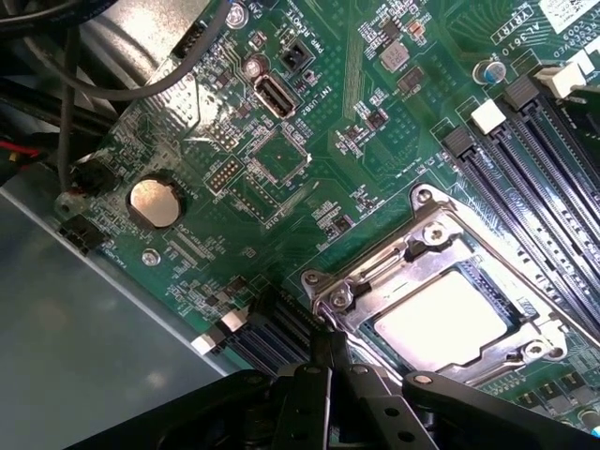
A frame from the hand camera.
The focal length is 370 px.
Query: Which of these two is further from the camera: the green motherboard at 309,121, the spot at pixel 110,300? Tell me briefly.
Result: The spot at pixel 110,300, by depth.
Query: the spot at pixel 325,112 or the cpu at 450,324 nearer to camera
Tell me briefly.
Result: The spot at pixel 325,112, I think.
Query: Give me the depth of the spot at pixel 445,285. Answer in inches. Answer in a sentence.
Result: I'd estimate 5.6 inches.
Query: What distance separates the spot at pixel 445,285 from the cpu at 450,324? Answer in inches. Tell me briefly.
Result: 0.8 inches or so.
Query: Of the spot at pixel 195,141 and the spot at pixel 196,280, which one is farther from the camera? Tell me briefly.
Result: The spot at pixel 196,280, I'd say.
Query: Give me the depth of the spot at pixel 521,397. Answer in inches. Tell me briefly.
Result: Estimated at 6.7 inches.
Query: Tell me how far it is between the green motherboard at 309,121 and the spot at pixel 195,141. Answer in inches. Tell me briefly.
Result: roughly 1.7 inches
